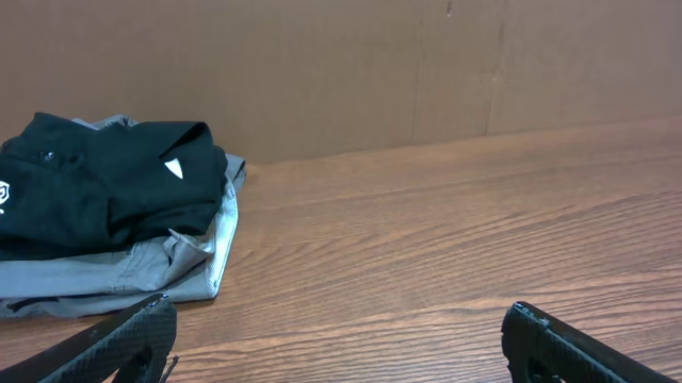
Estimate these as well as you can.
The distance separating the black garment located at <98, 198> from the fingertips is 12.9 inches.
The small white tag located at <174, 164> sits 14.4 inches from the gripper's fingertips.
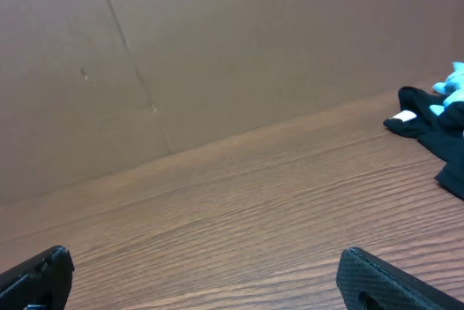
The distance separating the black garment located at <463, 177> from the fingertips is 13.9 inches.
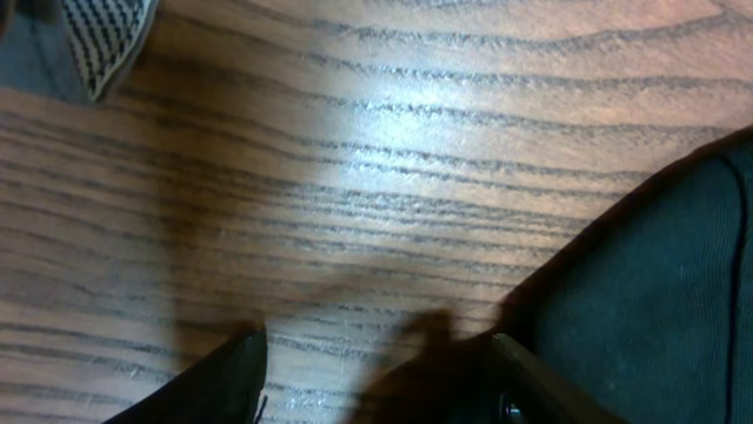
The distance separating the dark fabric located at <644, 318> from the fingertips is 2.9 inches.
